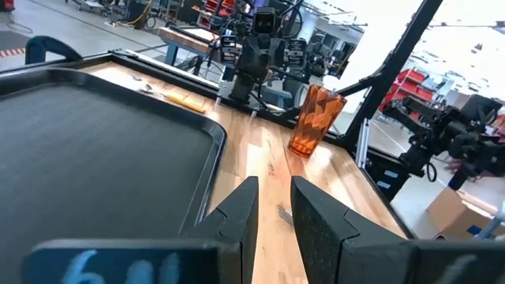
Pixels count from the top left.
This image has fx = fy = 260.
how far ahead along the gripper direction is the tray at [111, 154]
23.5 cm
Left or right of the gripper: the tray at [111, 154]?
left
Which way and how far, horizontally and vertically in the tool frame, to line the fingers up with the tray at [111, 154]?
left 21.2 cm, down 8.0 cm
